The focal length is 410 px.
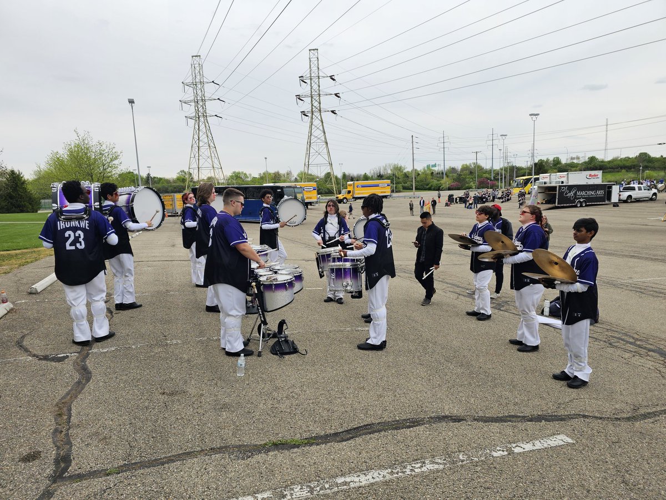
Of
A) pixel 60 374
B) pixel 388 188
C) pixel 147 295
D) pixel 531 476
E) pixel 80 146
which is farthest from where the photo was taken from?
pixel 388 188

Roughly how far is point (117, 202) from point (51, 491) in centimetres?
556

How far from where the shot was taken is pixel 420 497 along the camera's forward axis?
284 centimetres

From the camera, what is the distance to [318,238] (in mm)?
8227

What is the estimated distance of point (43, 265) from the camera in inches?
476

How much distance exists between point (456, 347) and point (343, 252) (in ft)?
6.78

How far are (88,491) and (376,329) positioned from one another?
3.57 metres

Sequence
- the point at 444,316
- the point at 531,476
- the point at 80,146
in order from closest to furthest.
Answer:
the point at 531,476 < the point at 444,316 < the point at 80,146

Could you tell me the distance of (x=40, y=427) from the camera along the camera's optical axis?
147 inches

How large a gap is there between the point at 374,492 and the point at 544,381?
272 centimetres

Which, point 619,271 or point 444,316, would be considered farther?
point 619,271

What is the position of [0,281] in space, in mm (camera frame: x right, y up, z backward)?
(-8023, -770, -9820)

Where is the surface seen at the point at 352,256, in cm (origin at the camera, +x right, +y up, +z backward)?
(26, -9, -532)

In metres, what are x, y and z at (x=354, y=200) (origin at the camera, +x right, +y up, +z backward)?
(3.42, 7.66, -63.50)

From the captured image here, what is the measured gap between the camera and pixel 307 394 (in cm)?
435

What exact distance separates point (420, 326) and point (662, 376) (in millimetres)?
3071

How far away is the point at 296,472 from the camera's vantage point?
311 cm

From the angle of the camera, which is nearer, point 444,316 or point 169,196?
point 444,316

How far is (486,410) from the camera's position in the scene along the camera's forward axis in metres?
4.00

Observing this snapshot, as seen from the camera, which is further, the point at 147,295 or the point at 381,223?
the point at 147,295

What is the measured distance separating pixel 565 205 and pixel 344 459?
4416 centimetres

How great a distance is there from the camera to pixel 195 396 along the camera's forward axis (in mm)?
4316

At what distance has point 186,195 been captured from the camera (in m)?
8.72
